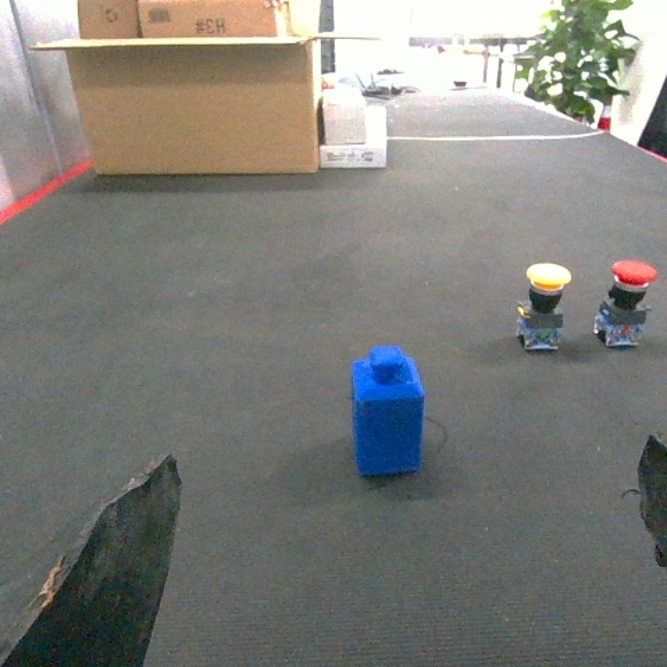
axial distance tip to the blue block seen at column 389, row 395 ... 23 cm.
